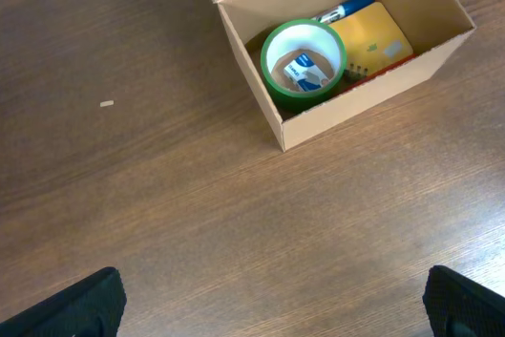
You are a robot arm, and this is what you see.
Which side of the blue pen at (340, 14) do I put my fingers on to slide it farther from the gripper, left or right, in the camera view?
Left
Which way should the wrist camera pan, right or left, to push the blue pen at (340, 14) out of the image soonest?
Left
